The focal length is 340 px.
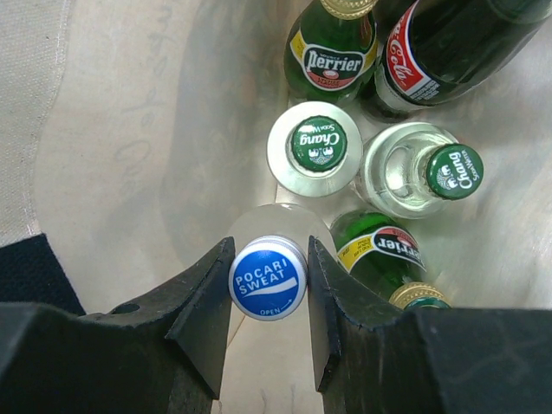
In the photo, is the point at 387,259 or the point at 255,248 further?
the point at 387,259

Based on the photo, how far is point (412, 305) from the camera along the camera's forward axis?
0.149 metres

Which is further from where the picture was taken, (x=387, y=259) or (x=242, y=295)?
(x=387, y=259)

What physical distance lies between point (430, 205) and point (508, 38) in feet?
0.297

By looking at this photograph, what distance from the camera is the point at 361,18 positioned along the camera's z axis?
16.5cm

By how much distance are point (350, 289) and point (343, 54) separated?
0.146m

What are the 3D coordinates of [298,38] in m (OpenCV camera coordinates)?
(0.014, -0.102, 0.205)

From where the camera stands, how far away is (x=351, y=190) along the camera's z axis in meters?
0.326

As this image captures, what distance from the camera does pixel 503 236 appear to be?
182 millimetres

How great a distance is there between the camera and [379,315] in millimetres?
70

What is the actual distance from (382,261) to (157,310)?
15.2cm

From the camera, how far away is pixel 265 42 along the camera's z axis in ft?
0.863

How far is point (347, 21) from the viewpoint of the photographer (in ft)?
0.531

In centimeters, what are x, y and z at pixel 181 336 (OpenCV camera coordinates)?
(-2.0, 2.7, 7.2)

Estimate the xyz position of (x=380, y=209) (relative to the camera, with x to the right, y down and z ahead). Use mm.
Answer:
(71, 1, 230)

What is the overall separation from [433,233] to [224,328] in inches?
7.92

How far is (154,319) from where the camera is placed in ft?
0.213

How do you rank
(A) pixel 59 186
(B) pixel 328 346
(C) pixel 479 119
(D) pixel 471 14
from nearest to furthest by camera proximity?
(B) pixel 328 346
(A) pixel 59 186
(D) pixel 471 14
(C) pixel 479 119

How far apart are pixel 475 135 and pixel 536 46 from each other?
2.49 inches

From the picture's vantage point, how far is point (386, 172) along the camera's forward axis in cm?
20.5

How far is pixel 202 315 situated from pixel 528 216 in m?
0.169

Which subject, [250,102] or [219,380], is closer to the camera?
[219,380]

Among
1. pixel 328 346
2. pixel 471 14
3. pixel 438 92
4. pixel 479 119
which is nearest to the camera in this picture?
pixel 328 346
